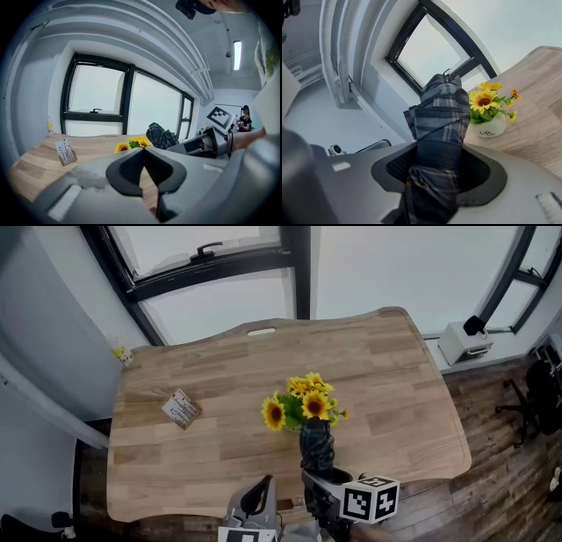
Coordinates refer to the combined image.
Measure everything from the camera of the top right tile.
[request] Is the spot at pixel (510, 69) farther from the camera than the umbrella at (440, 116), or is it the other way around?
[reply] The spot at pixel (510, 69)
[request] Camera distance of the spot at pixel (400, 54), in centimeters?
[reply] Roughly 105.2 centimeters
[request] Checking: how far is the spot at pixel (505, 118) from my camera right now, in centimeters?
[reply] Roughly 20.3 centimeters
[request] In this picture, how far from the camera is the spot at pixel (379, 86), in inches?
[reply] Roughly 45.7 inches
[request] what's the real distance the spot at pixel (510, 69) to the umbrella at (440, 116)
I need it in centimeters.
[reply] Roughly 66.5 centimeters
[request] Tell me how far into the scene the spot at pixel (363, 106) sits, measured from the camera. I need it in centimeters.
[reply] Roughly 137.9 centimeters
